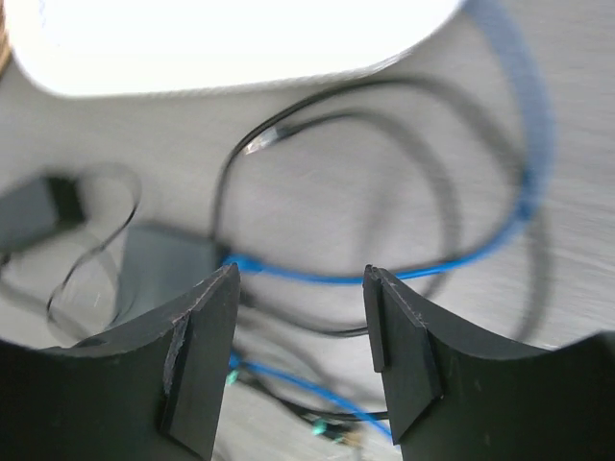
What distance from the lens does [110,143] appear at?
384 mm

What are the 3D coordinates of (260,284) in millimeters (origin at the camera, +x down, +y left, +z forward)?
(50, 44, 348)

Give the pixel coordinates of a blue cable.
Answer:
[420, 271]

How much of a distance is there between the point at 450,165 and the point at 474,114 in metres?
0.044

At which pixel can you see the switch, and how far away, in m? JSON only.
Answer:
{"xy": [163, 268], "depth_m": 0.345}

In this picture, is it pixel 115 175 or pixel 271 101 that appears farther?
pixel 115 175

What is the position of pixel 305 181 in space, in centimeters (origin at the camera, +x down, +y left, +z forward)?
(-4.3, 0.3, 33.4)

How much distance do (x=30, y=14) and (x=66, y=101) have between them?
0.349 ft

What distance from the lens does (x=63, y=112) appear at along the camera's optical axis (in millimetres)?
397

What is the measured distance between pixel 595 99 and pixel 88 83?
0.380 meters

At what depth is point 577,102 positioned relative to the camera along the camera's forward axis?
0.279 metres

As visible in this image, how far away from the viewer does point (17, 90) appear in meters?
0.412

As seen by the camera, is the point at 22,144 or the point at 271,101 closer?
the point at 271,101

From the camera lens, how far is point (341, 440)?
316 millimetres

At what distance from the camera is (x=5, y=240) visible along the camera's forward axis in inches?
14.82

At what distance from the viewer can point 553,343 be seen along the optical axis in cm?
28.9

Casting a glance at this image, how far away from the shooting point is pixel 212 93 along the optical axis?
13.94 inches

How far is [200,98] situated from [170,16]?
8.2cm

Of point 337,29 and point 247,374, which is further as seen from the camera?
point 247,374
